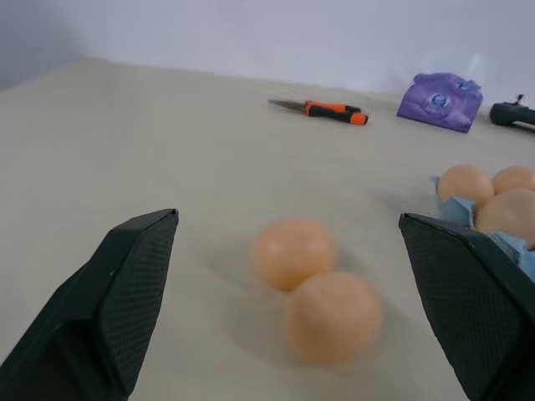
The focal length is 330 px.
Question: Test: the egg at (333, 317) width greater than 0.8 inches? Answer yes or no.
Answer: Yes.

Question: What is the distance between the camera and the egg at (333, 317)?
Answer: 5 inches.

